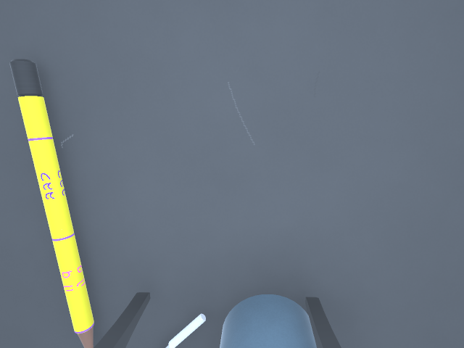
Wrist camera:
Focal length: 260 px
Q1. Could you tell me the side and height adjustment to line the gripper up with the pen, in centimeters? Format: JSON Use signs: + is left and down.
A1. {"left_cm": 7.6, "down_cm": -5.2}

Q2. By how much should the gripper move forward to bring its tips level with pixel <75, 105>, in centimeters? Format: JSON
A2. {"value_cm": 0.7}

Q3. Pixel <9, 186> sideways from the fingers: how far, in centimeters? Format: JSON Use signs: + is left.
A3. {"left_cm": 10.3}

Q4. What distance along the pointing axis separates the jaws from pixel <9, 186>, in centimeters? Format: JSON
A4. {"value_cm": 0.6}

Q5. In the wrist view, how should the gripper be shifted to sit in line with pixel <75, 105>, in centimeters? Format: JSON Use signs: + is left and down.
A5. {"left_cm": 6.7, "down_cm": -9.2}

